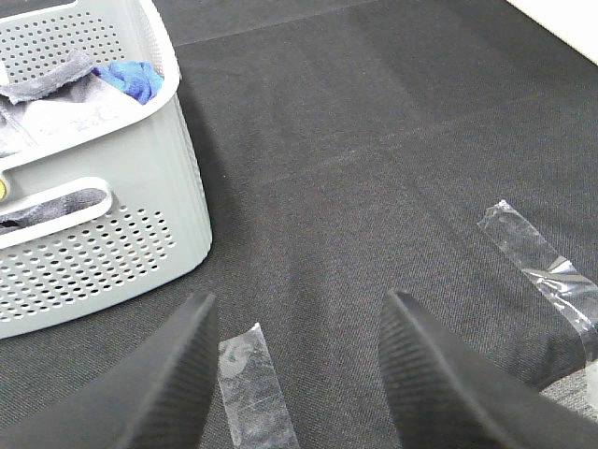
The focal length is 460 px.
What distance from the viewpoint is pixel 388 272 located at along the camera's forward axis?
433 mm

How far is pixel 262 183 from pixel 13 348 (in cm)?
27.8

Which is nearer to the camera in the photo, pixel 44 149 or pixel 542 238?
pixel 44 149

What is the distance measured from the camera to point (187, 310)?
10.4cm

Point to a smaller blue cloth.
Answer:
(131, 80)

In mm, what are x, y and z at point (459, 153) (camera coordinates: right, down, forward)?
(185, -57, 530)

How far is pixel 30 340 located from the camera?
40.8 cm

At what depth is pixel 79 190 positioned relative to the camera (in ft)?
1.018

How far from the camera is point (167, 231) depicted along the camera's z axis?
1.265ft

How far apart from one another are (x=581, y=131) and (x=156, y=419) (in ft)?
1.969

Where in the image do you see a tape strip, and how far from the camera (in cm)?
[249,383], 37.3 cm

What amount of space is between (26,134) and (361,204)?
34.5 centimetres

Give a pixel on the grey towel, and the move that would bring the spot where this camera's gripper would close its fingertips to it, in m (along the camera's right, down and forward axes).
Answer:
[41,84], offset (-0.260, -0.153, 0.352)

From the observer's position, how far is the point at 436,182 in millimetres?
502

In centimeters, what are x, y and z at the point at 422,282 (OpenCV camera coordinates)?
(11.5, 7.2, 42.3)

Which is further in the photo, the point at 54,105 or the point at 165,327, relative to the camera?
the point at 54,105

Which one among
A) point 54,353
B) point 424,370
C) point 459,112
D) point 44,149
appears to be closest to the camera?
point 424,370

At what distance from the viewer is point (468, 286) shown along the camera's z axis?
0.419 m

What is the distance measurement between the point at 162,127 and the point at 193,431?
24.9cm

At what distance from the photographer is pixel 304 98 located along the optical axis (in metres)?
0.612

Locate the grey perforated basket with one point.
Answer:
[121,242]
